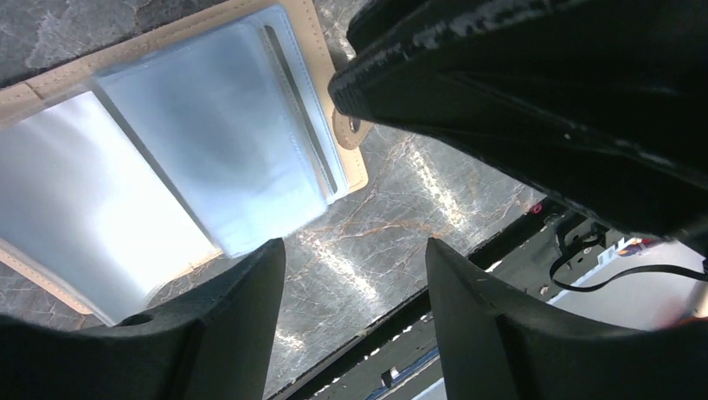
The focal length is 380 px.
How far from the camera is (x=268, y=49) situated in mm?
145

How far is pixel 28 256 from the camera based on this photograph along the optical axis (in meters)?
0.160

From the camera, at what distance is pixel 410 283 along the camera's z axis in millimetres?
276

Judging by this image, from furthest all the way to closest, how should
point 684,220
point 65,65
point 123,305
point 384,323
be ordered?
point 384,323 → point 123,305 → point 65,65 → point 684,220

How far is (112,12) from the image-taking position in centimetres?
12.6

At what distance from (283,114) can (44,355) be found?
0.131m

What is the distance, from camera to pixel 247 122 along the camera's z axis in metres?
0.154

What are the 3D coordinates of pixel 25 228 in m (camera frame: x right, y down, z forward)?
(-0.133, 0.012, 0.153)

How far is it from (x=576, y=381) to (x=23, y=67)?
175 millimetres

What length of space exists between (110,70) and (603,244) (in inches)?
15.17

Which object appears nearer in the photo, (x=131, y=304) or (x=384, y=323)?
(x=131, y=304)

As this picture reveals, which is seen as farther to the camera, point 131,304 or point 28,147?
point 131,304

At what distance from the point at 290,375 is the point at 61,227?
19.4 cm

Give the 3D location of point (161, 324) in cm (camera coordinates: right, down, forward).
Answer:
(-3.5, 2.3, 6.9)

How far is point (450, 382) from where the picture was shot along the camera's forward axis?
0.111 m

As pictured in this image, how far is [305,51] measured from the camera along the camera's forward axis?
0.154 metres

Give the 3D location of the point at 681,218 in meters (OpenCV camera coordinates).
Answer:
(0.059, 0.003, 0.066)

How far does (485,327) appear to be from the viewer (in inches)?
3.17

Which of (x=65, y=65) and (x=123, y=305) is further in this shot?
(x=123, y=305)

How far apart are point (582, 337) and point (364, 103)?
64 mm

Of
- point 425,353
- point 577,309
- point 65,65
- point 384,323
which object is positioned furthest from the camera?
point 577,309

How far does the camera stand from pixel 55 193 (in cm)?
15.1

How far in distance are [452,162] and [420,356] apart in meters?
0.209
